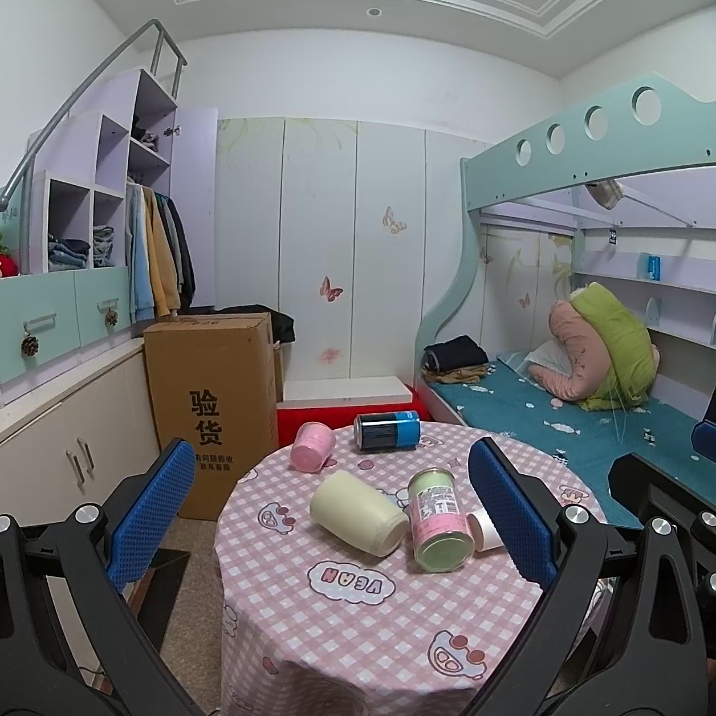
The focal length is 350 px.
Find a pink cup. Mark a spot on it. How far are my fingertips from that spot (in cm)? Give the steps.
Where the fingertips would meet: pixel (331, 434), depth ≈ 13.1 cm
Pink cup: pixel (313, 444), depth ≈ 54.8 cm
Ahead = object depth - fingertip depth = 54.8 - 13.1 = 41.7 cm
Right of the fingertips ≈ -3.0 cm
Down from the fingertips ≈ 12.9 cm
Straight-line distance = √(ahead² + right² + down²) = √(41.7² + (-3.0)² + 12.9²) = 43.8 cm
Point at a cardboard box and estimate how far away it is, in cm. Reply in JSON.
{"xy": [209, 364], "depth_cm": 116.2}
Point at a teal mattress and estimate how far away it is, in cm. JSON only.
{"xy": [507, 406], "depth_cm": 143.5}
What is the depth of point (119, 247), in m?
1.167
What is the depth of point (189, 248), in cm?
167.7
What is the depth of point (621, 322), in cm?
129.3
